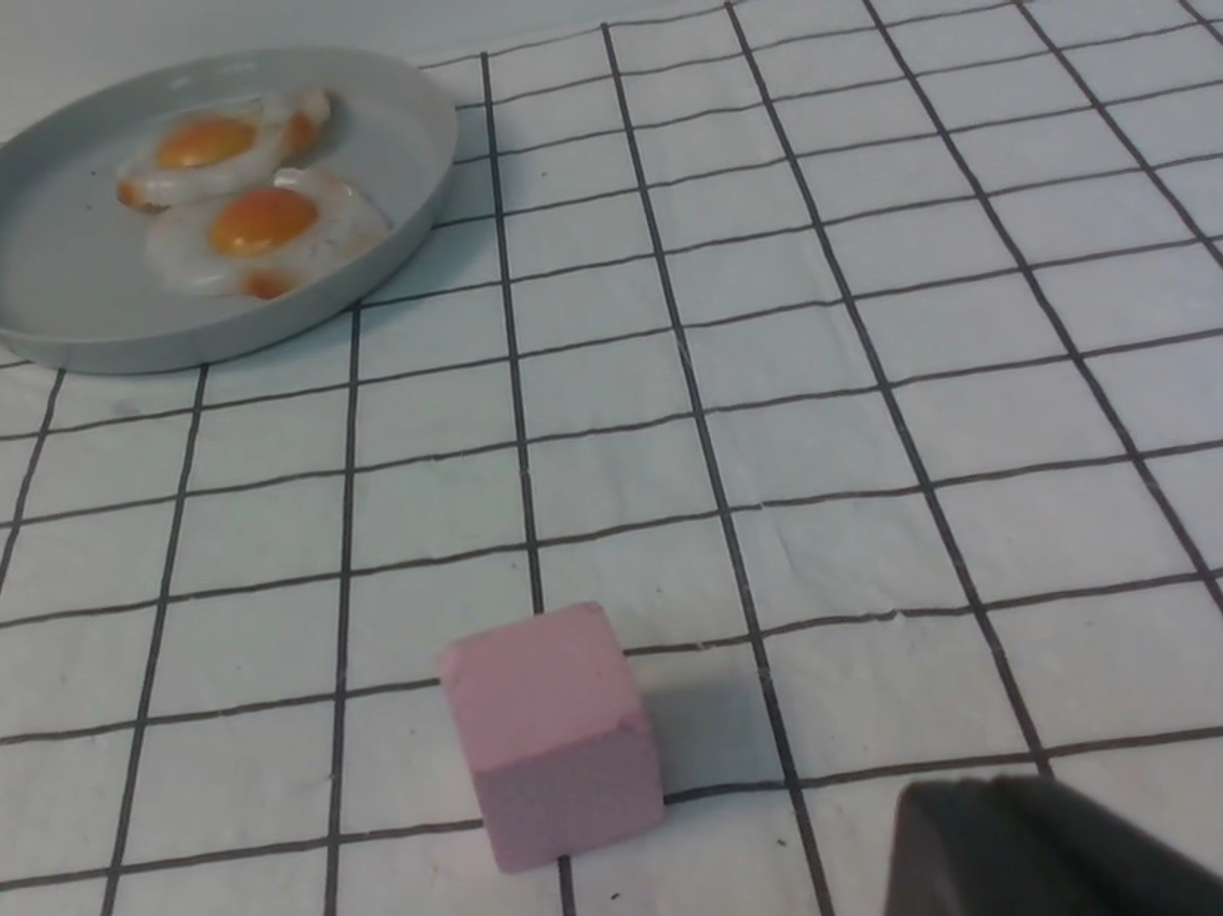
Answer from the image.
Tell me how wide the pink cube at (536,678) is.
3.3 cm
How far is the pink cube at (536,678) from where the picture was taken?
25.6 cm
